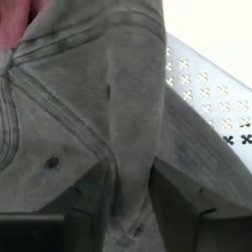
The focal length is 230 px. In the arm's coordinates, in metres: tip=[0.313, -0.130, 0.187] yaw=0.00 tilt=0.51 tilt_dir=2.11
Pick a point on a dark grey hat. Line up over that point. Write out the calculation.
Dark grey hat: pixel (71, 105)
Where the gripper would land: (128, 166)
Offset right in the picture ≈ -0.031 m
Offset up in the picture ≈ 0.031 m
Picture right, in the arm's axes = (cos(yaw), sin(yaw)) = (cos(0.00), sin(0.00)) = (1.000, 0.000)
Picture up, in the arm's axes = (-sin(yaw), cos(yaw)) = (0.000, 1.000)
Move = offset right * picture right + offset up * picture up = -0.031 * (1.000, 0.000) + 0.031 * (0.000, 1.000) = (-0.031, 0.031) m
Goal = tip + move = (0.313, -0.130) + (-0.031, 0.031) = (0.282, -0.099) m
Length of the move = sqrt((-0.031)^2 + 0.031^2) = 0.044 m
Already lined up (within 0.02 m)? 0.044 >= 0.02, so no
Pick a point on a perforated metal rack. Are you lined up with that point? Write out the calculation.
Perforated metal rack: pixel (217, 91)
Where the gripper would land: (128, 166)
Offset right in the picture ≈ 0.051 m
Offset up in the picture ≈ 0.047 m
Picture right, in the arm's axes = (cos(yaw), sin(yaw)) = (cos(0.00), sin(0.00)) = (1.000, 0.000)
Picture up, in the arm's axes = (-sin(yaw), cos(yaw)) = (0.000, 1.000)
Move = offset right * picture right + offset up * picture up = 0.051 * (1.000, 0.000) + 0.047 * (0.000, 1.000) = (0.051, 0.047) m
Goal = tip + move = (0.313, -0.130) + (0.051, 0.047) = (0.364, -0.083) m
Length of the move = sqrt(0.051^2 + 0.047^2) = 0.069 m
Lined up (within 0.02 m)? 0.069 >= 0.02, so no
